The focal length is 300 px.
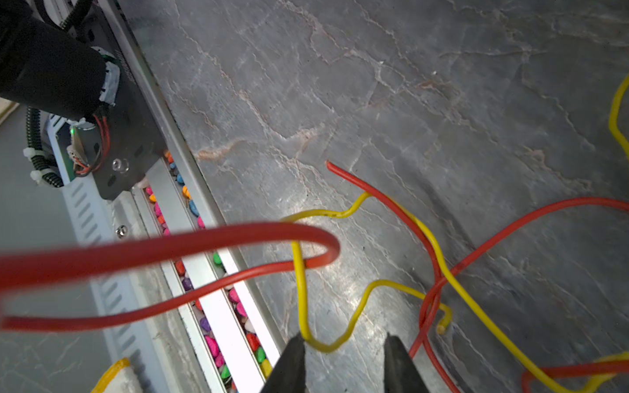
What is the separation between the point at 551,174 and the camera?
0.135 metres

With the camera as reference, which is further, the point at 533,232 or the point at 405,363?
the point at 533,232

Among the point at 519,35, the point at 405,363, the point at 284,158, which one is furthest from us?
the point at 284,158

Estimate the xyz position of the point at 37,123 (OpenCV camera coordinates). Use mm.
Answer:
(-277, -71, 326)

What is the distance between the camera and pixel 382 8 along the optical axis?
0.185m

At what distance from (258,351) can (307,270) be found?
0.063m

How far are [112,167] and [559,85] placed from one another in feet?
1.054

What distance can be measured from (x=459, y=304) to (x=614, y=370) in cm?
6.4

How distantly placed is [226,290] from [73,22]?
296mm

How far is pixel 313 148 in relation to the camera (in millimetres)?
195

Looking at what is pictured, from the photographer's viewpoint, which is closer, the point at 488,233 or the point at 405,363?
the point at 405,363

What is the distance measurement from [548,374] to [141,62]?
0.364 meters

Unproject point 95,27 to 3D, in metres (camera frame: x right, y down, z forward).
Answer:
(-0.211, -0.154, 0.304)

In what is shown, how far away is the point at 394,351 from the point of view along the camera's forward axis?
0.080 metres

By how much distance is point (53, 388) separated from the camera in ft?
0.889

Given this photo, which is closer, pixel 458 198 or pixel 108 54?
pixel 458 198

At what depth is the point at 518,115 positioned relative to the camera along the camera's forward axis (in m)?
0.144

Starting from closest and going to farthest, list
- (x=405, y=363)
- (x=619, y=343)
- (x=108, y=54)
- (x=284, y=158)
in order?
(x=405, y=363) → (x=619, y=343) → (x=284, y=158) → (x=108, y=54)

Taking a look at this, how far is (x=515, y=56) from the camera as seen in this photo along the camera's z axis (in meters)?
0.147

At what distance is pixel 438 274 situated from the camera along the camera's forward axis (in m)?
0.152

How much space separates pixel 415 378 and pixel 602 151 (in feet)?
0.461

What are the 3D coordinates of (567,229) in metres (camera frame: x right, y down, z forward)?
(0.121, 0.015, 0.130)

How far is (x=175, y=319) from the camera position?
0.227 metres
